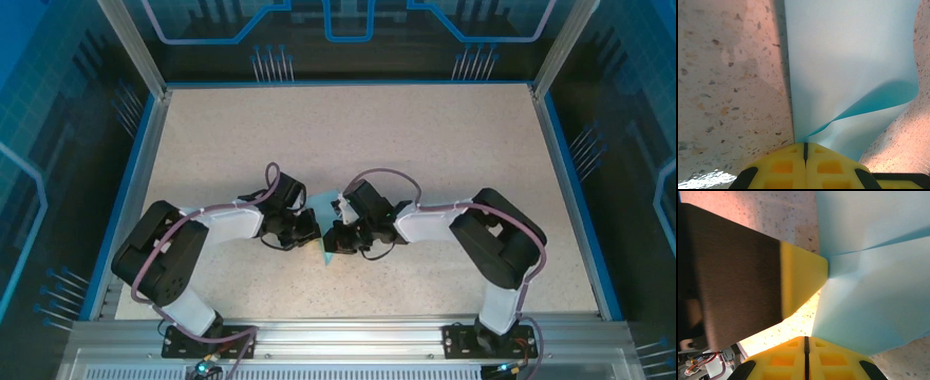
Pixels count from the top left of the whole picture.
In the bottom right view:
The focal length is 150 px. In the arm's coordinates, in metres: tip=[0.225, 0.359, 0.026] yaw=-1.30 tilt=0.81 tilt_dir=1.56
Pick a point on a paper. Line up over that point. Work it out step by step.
Paper: pixel (875, 301)
Where the gripper would land: (826, 332)
Gap right in the picture: about 0.030 m
Gap up in the picture: about 0.029 m
Picture right, in the arm's axes = (cos(yaw), sin(yaw)) = (cos(-1.30), sin(-1.30)) = (0.267, -0.964)
Picture up, in the arm's axes = (-sin(yaw), cos(yaw)) = (0.964, 0.267)
Move = gap right * picture right + gap up * picture up = 0.030 * (0.267, -0.964) + 0.029 * (0.964, 0.267) = (0.036, -0.021) m
New position = tip + move = (0.225, 0.359) + (0.036, -0.021) = (0.261, 0.338) m
Distance to move = sqrt(0.036^2 + (-0.021)^2) = 0.042 m
Lined up already (within 0.02 m)? 0.042 >= 0.02, so no
